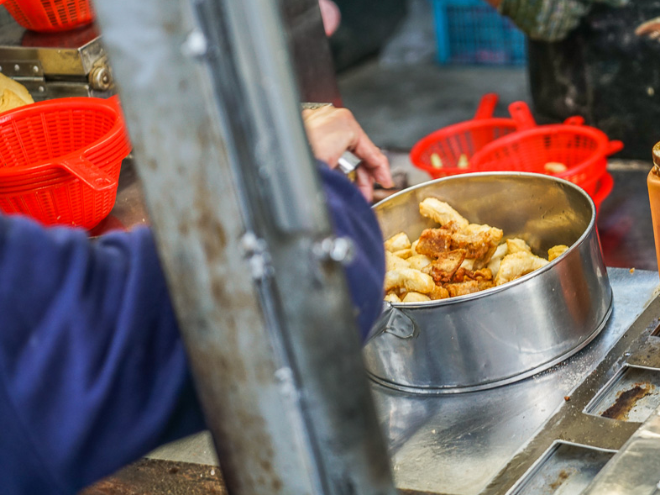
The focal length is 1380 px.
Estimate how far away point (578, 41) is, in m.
2.198
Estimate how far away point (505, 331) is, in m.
1.345
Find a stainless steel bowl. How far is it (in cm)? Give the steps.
Location: (502, 310)
Opposite edges: (392, 387), (589, 199)
Apparent span = √((589 − 392)² + (387 − 199)²) = 272 px
Actual span ≈ 27.0 cm
Distance from the camera = focal length × actual span ÷ apparent span = 1380 × 27.0 ÷ 272 = 137.0 cm
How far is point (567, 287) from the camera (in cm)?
136.2
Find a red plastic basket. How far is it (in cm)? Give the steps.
Location: (552, 151)
Opposite edges: (487, 144), (607, 161)
Apparent span = √((607 − 487)² + (161 − 144)²) = 121 px
Actual span ≈ 16.3 cm
Distance from the camera = focal length × actual span ÷ apparent span = 1380 × 16.3 ÷ 121 = 185.9 cm
